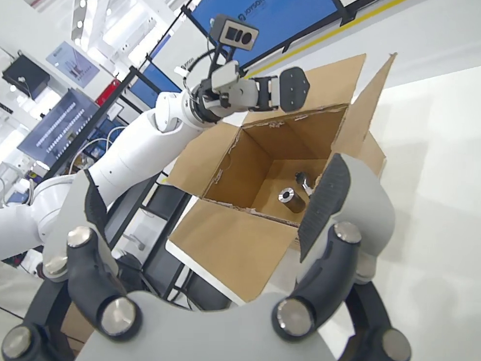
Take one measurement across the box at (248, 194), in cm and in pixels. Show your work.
Real size ≈ 43.6 cm
Endpoints: (188, 255), (355, 88)
Size in the image = √((355 - 188)² + (255 - 88)²) = 236 px
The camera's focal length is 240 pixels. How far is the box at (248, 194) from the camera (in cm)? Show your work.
Depth = focal length · real size / size in the image = 240 · 43.6 / 236 = 44.3 cm
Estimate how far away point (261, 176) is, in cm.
68.2
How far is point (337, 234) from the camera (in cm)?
7.3
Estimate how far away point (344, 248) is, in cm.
7.1
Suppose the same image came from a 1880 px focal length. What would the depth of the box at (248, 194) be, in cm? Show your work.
Depth = focal length · real size / size in the image = 1880 · 43.6 / 236 = 347.3 cm
